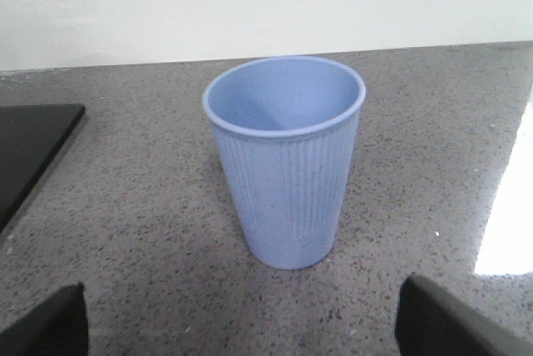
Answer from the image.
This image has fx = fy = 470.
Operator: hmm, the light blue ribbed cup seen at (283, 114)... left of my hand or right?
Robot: right
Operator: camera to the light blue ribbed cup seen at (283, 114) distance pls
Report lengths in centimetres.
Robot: 28.7
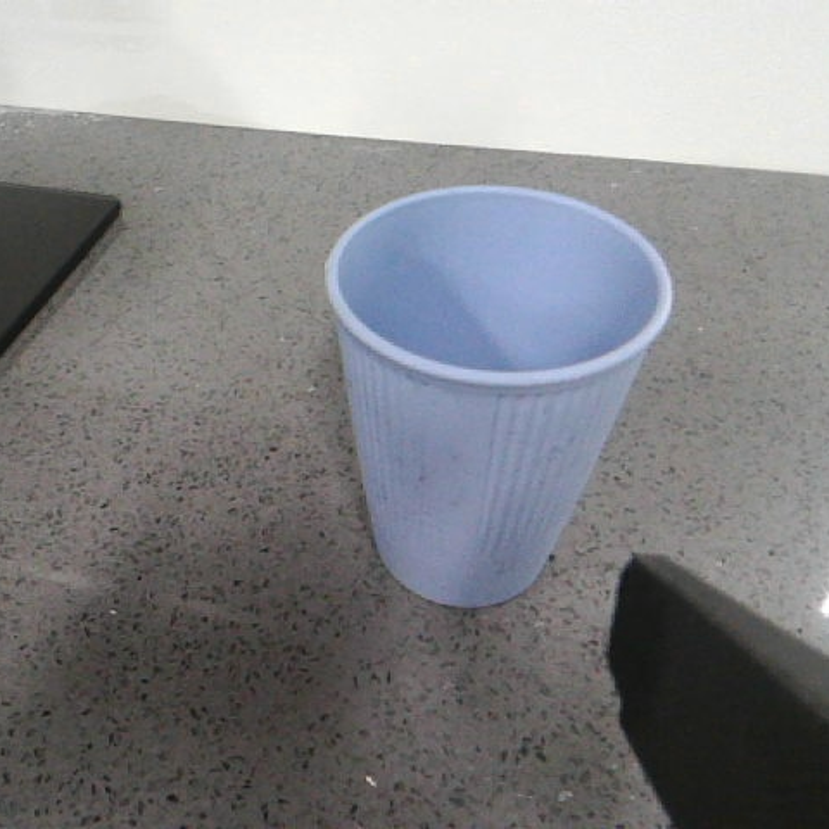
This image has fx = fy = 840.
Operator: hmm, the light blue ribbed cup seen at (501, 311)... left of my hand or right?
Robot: right
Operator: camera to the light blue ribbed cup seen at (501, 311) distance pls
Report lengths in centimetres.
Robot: 24.9
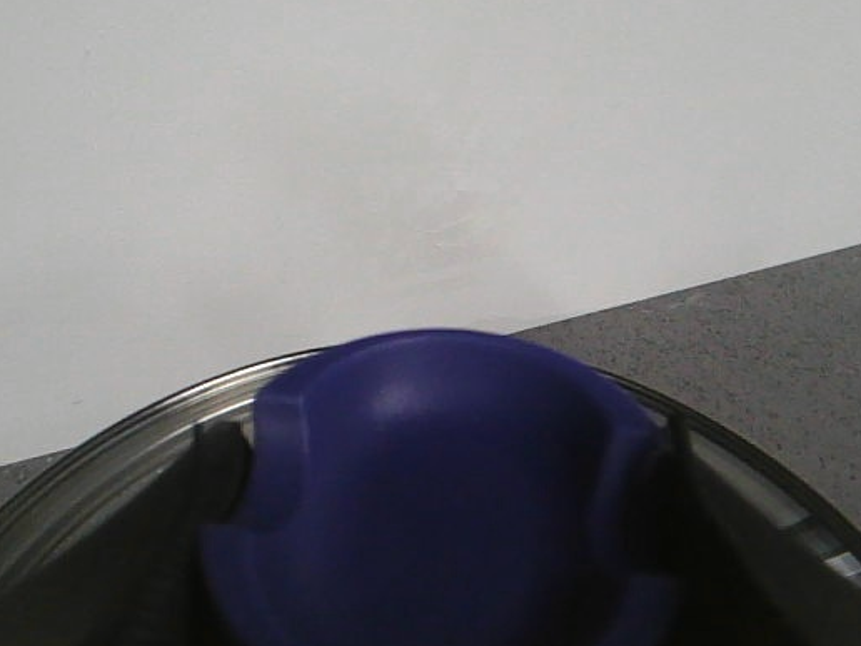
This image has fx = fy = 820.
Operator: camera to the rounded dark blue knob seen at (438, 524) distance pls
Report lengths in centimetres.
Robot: 11.1
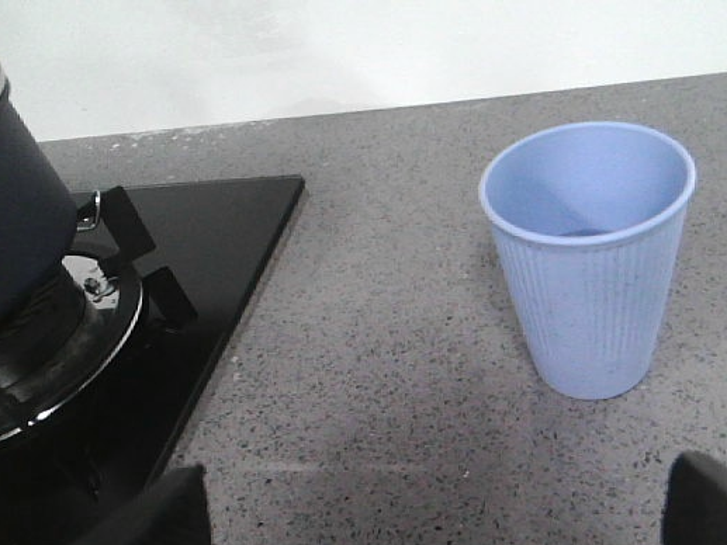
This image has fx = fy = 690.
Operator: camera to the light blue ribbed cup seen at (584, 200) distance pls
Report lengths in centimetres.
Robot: 31.6
